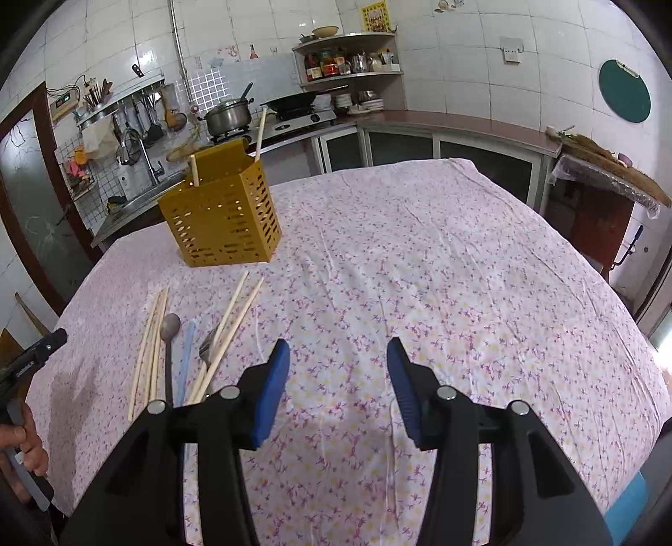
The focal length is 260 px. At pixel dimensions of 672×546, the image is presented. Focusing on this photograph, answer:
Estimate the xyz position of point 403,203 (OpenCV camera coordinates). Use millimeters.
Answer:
(112, -120, 412)

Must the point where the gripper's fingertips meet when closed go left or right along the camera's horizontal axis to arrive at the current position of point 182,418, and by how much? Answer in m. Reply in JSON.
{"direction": "left", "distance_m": 0.052}

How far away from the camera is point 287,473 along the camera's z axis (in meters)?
0.148

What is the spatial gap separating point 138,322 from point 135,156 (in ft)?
4.567

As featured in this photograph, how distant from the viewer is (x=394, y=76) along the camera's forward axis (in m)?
1.454

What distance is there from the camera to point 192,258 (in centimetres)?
36.7

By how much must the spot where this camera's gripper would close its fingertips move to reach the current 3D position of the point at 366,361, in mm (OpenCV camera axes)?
(24, 37, 85)

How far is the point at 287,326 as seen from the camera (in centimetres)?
26.1

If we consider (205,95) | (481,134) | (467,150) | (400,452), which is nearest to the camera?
(400,452)

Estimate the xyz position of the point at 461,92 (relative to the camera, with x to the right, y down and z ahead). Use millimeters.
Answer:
(791, -1159, 1188)

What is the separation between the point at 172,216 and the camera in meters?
0.319

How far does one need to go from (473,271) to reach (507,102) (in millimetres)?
1498

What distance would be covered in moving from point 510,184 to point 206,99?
174.0 centimetres

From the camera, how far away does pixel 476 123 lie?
102.3 centimetres

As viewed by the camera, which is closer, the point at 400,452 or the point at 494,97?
the point at 400,452

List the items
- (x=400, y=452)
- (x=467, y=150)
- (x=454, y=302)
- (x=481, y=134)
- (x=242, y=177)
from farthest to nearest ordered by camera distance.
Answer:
(x=467, y=150) > (x=481, y=134) > (x=242, y=177) > (x=454, y=302) > (x=400, y=452)

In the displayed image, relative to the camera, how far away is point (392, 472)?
13.8 cm

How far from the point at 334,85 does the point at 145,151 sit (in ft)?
4.625

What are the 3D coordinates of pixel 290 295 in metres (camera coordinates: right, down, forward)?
(-0.053, 0.023, 0.294)

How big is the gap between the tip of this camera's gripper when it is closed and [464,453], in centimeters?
8.7

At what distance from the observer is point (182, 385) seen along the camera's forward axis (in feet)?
0.707

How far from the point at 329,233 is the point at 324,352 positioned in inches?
7.92

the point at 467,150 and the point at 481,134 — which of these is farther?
the point at 467,150

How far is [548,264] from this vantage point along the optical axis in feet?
0.809

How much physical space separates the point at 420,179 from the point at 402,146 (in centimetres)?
92.0

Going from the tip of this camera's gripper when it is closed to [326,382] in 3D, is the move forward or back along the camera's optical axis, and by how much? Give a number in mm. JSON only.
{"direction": "forward", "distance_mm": 76}
